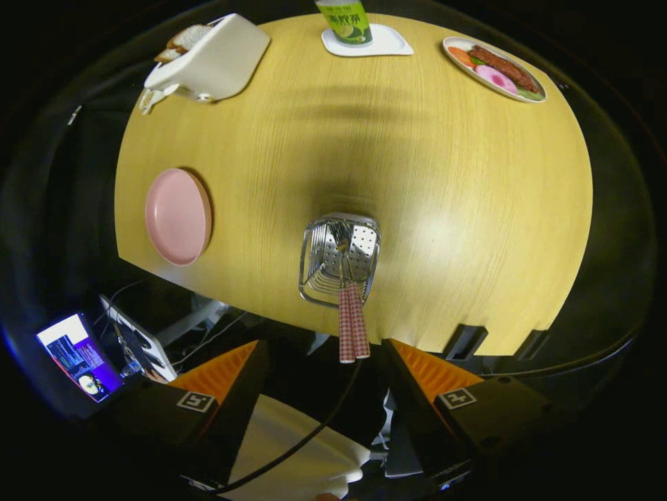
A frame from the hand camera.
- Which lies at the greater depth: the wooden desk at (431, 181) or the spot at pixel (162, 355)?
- The spot at pixel (162, 355) sits farther back.
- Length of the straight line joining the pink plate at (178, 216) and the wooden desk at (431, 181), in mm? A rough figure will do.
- It's about 435 mm.
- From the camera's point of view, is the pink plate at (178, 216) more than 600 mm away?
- no
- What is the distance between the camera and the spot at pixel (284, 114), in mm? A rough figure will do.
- The depth is 283 mm.
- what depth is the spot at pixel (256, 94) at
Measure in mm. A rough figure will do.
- I'd say 280 mm.
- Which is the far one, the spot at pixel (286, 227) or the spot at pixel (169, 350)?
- That's the spot at pixel (169, 350).
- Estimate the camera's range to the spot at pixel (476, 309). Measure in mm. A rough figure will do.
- Roughly 279 mm.
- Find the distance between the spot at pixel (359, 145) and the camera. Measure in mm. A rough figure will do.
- Estimated at 275 mm.
